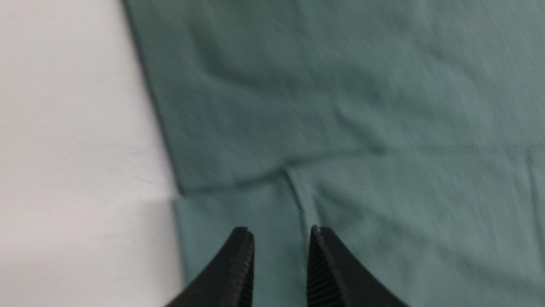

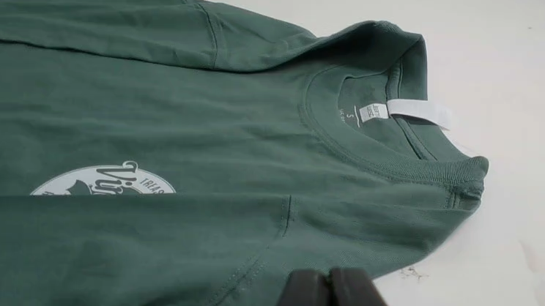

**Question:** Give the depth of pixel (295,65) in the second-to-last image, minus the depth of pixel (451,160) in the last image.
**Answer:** -0.230 m

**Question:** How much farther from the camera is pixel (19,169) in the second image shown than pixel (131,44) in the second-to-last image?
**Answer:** 0.180 m

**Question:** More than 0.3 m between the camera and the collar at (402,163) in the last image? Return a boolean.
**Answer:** true

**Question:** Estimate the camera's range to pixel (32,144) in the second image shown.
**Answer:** 0.387 m

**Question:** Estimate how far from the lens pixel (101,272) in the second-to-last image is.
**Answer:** 0.180 m

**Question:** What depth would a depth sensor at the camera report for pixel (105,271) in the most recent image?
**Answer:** 0.310 m

